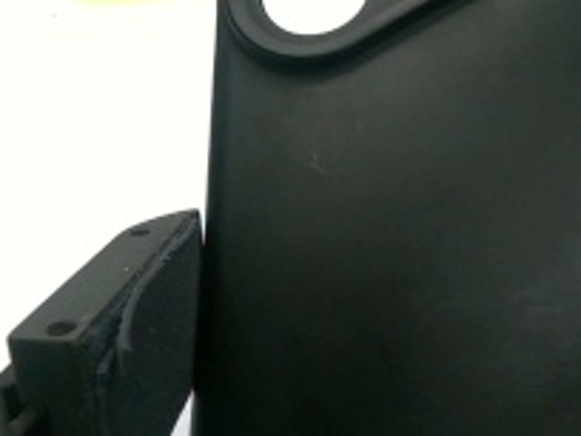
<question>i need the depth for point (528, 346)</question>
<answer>Close to 0.077 meters.</answer>
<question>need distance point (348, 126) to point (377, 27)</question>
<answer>roughly 0.016 meters</answer>
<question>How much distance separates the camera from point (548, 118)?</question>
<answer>That's 0.085 meters.</answer>
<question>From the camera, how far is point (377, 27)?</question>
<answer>Close to 0.092 meters.</answer>
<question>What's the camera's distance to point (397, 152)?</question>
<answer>I'd estimate 0.087 meters.</answer>
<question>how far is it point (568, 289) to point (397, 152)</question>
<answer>It's about 0.030 meters.</answer>
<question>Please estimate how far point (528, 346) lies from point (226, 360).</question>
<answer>Around 0.041 meters.</answer>
